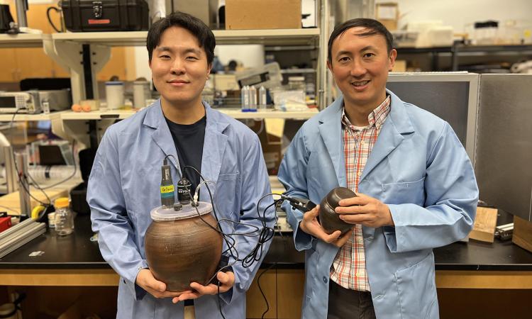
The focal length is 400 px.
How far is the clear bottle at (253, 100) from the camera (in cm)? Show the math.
Edge pixels: (252, 85), (253, 111)
Actual span ≈ 13.6 cm
Apparent span = √((253 − 252)² + (111 − 85)²) = 26 px
Distance from the camera = focal length × actual span ÷ apparent span = 400 × 13.6 ÷ 26 = 209.2 cm
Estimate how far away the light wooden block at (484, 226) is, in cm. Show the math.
Edge pixels: (486, 206), (480, 241)
Actual span ≈ 15.3 cm
Apparent span = √((486 − 480)² + (241 − 206)²) = 36 px
Distance from the camera = focal length × actual span ÷ apparent span = 400 × 15.3 ÷ 36 = 170.0 cm
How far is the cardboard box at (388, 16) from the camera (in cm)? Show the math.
Edge pixels: (391, 1), (391, 31)
Actual span ≈ 33.5 cm
Apparent span = 31 − 1 = 30 px
Distance from the camera = focal length × actual span ÷ apparent span = 400 × 33.5 ÷ 30 = 446.7 cm
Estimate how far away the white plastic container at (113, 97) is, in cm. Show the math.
Edge pixels: (114, 81), (114, 109)
Actual span ≈ 15.6 cm
Apparent span = 109 − 81 = 28 px
Distance from the camera = focal length × actual span ÷ apparent span = 400 × 15.6 ÷ 28 = 222.9 cm
